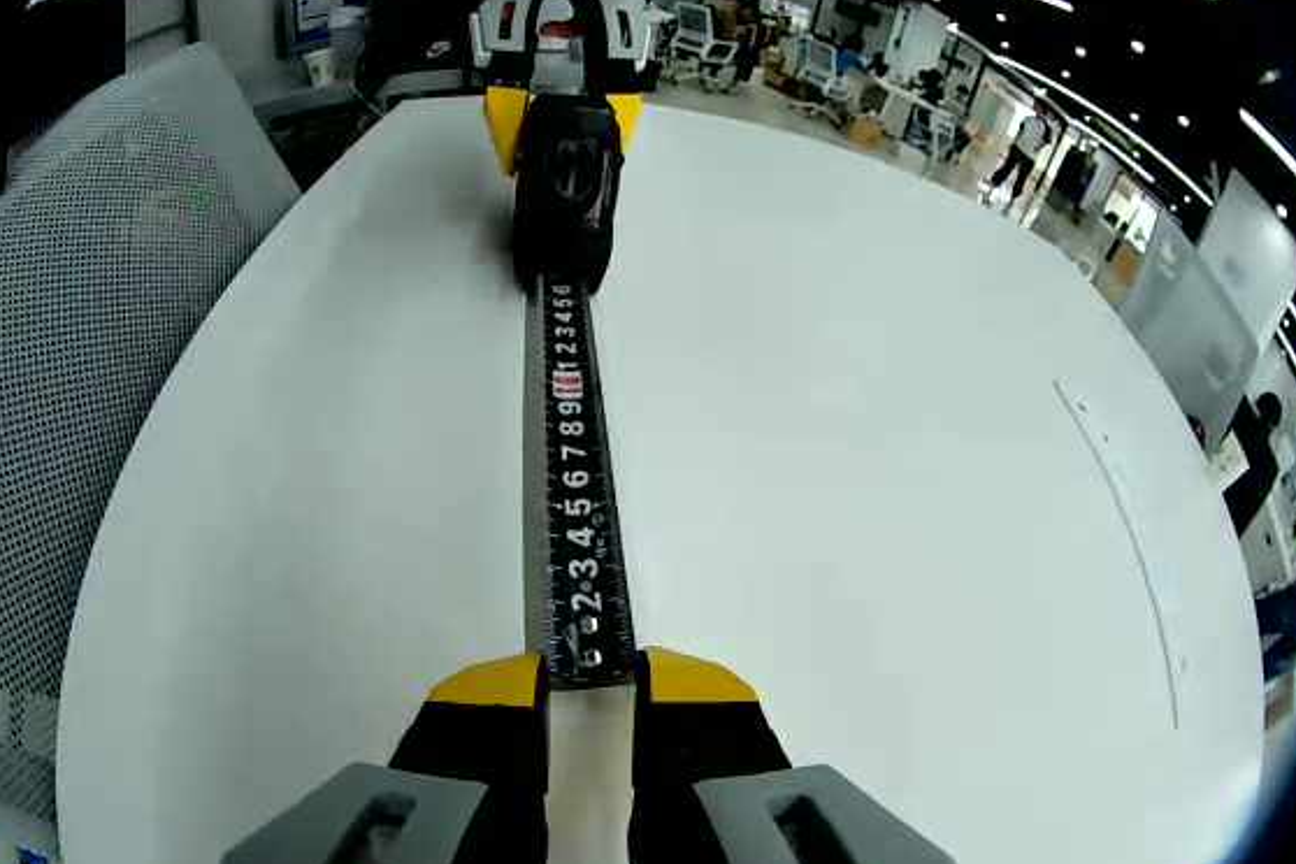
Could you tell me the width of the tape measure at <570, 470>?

about 2.6 centimetres

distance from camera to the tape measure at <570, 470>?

about 15.5 centimetres

